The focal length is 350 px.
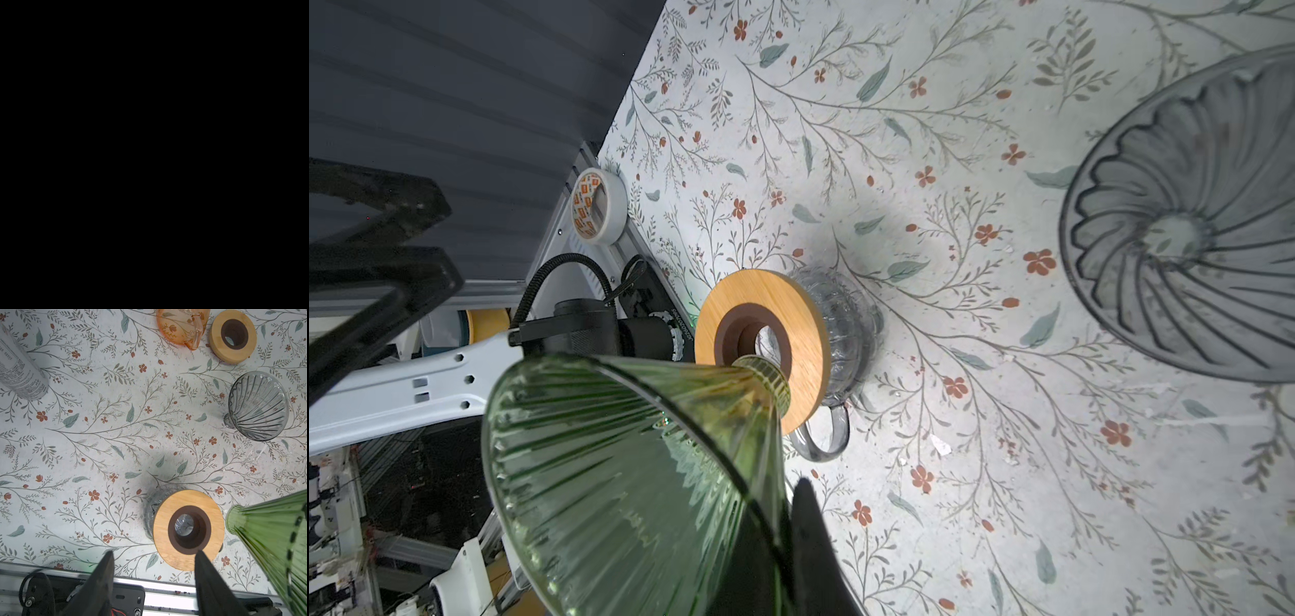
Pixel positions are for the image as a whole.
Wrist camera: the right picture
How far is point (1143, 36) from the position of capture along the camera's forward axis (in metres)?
0.194

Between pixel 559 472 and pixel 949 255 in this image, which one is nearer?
pixel 559 472

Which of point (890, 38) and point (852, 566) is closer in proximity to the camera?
point (890, 38)

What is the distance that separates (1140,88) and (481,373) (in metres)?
0.477

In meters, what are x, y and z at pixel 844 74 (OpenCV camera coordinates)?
(0.050, -0.177, 0.288)

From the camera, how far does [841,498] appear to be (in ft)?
1.002

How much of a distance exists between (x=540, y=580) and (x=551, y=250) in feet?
1.888

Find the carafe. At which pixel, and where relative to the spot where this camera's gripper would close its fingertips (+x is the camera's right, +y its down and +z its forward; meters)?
(847,337), offset (0.045, -0.026, 0.150)

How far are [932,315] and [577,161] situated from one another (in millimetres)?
535

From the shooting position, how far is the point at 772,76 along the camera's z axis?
0.326 meters

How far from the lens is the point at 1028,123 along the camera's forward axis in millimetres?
224

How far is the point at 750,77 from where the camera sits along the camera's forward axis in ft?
1.118

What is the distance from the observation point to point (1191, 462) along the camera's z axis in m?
0.191

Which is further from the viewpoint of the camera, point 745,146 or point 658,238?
point 658,238

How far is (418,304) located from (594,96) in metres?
0.468

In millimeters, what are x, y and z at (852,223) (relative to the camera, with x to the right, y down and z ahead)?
(56, -60, 290)

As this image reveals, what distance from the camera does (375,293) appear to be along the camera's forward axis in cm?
10.3

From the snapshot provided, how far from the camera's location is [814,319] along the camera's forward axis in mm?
194
